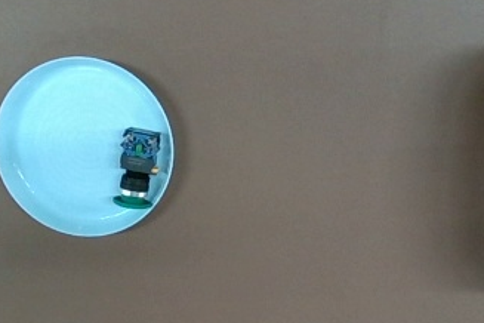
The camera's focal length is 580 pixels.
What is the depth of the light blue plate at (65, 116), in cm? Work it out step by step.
Real span: about 18.2 cm
Opposite edges: (22, 208), (144, 86)
Span in the image = sqrt((144 - 22)^2 + (208 - 86)^2) = 173 px
Distance = focal length * real span / span in the image = 580 * 18.2 / 173 = 61.0 cm
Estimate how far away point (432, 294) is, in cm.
61.3
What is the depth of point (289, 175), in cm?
59.4
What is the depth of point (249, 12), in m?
0.56
